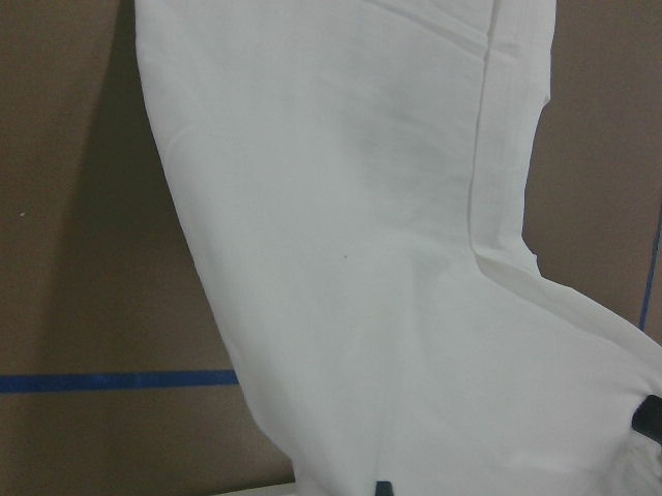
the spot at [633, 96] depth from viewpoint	490 millimetres
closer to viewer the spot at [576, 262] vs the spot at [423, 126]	the spot at [423, 126]
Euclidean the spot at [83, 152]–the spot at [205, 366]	147 millimetres
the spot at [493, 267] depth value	397 millimetres
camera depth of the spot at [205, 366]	308 millimetres
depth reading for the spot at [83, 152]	266 millimetres
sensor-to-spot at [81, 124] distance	265 millimetres
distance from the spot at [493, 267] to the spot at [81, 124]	313 millimetres
